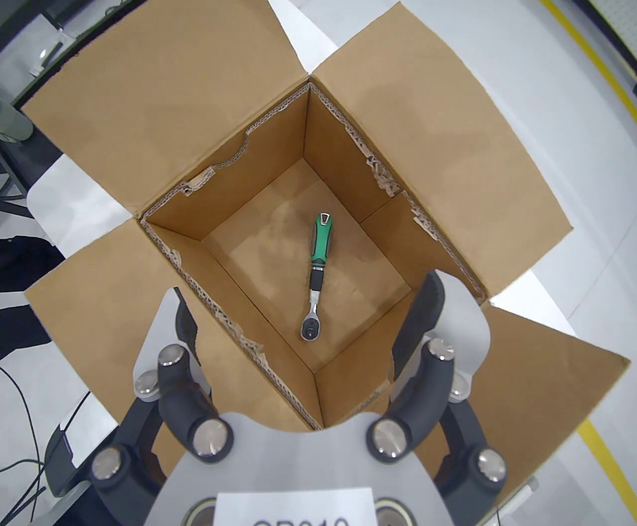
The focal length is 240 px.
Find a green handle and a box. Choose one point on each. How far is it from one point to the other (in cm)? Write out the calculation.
Green handle: pixel (321, 234), depth: about 36.8 cm
Box: pixel (195, 114), depth: about 21.6 cm
Offset in the image plane: about 15.7 cm
Depth offset = 36.8 - 21.6 = 15.2 cm
Distance = sqrt(offset in the image plane^2 + depth offset^2) = sqrt(15.7^2 + 15.2^2) = 21.9 cm
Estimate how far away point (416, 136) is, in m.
0.237
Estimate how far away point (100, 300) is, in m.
0.211
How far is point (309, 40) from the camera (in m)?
0.406
